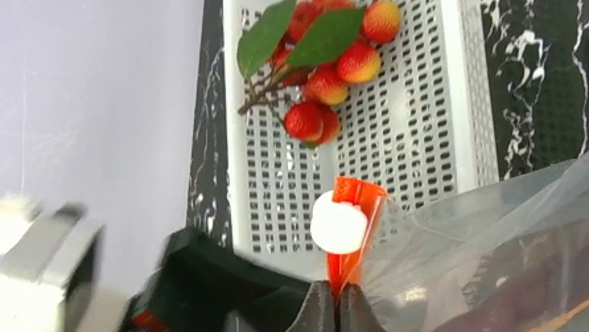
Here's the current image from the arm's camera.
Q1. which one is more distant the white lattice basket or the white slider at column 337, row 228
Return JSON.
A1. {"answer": "white lattice basket"}

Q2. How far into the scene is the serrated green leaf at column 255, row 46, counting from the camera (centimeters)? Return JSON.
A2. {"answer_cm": 43.5}

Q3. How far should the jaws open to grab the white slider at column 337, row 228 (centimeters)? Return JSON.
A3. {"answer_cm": 1.6}

